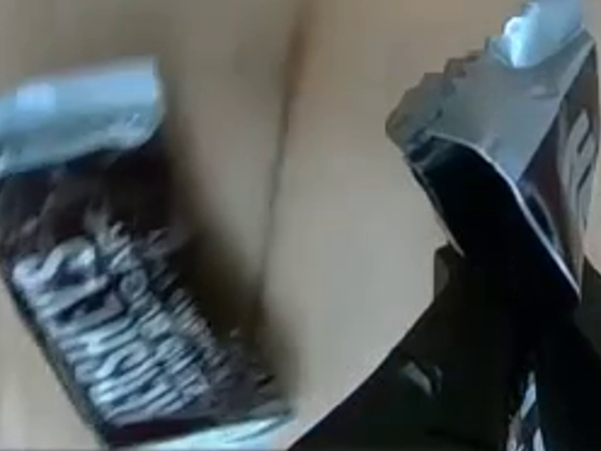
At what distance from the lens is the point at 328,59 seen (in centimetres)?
11.7

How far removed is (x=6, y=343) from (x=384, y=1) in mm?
83

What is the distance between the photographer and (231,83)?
0.391ft

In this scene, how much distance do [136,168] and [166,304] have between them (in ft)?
0.068

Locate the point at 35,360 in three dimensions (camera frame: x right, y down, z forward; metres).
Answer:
(-0.043, 0.022, 0.145)

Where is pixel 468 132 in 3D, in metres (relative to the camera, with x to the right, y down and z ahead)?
(0.018, -0.010, 0.083)

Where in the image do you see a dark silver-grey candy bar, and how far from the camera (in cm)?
(522, 151), 8.2 cm

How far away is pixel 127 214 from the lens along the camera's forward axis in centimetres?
11.5

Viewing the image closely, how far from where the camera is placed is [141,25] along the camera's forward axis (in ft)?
0.376

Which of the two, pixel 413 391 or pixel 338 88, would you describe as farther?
pixel 338 88

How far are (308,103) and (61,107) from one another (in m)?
0.034

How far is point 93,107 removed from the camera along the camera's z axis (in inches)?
4.17

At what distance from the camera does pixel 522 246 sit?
8.6 cm

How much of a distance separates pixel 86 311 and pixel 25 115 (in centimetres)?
2.9

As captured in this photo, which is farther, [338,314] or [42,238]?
[338,314]

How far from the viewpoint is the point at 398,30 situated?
0.115m

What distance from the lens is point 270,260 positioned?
0.444 feet

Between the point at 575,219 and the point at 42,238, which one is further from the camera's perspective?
the point at 42,238
